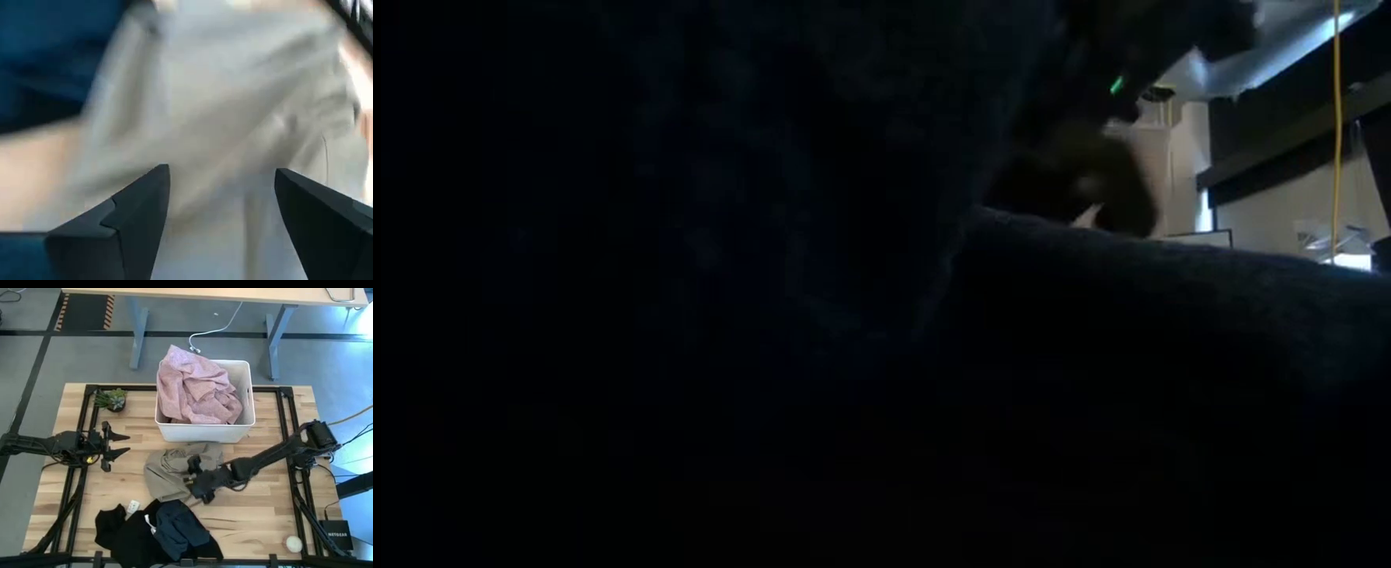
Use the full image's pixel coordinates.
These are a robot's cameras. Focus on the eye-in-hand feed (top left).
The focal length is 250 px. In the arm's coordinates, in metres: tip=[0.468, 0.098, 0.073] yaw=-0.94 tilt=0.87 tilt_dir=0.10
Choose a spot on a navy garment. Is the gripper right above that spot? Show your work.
Navy garment: pixel (18, 54)
Spot straight below the gripper: (156, 201)
Offset right in the image ≈ -0.089 m
Offset up in the image ≈ 0.064 m
Image right, in the arm's axes = (cos(yaw), sin(yaw)) = (cos(-0.94), sin(-0.94)) = (0.590, -0.808)
Image up, in the arm's axes = (-sin(yaw), cos(yaw)) = (0.808, 0.590)
Move = offset right × image right + offset up × image up = -0.089 × (0.590, -0.808) + 0.064 × (0.808, 0.590) = (-0.001, 0.110) m
Goal = tip + move = (0.468, 0.098) + (-0.001, 0.110) = (0.467, 0.208) m
Distance to move = √((-0.001)² + 0.110²) = 0.110 m
Lined up (within 0.02 m)? 0.110 ≥ 0.02, so no
